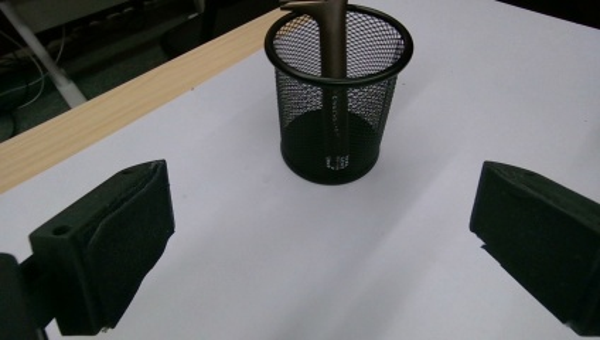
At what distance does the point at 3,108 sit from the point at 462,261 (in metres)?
1.811

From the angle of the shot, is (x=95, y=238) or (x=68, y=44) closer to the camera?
(x=95, y=238)

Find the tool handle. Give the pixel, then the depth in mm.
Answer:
[334,36], 203 mm

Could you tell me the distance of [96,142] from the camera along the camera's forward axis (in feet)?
1.000

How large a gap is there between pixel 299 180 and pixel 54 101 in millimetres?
1575

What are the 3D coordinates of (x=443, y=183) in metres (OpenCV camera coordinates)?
(0.113, 0.010, 0.240)

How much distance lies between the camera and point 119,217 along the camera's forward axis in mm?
68

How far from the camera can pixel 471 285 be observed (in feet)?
0.632

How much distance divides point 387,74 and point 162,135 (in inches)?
8.21

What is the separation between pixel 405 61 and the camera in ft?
0.573

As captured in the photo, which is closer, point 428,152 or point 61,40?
point 428,152

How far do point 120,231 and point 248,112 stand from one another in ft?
0.782

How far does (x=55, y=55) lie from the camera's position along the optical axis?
4.946ft

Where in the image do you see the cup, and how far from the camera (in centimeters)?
[338,91], 16.9 centimeters

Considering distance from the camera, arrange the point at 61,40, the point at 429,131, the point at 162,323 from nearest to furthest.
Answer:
the point at 162,323, the point at 429,131, the point at 61,40

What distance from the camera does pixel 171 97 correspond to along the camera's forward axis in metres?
0.344

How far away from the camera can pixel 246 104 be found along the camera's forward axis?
11.97 inches

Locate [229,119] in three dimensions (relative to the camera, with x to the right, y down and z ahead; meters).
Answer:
(-0.066, -0.048, 0.291)

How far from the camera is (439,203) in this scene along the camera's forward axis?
23.0 cm
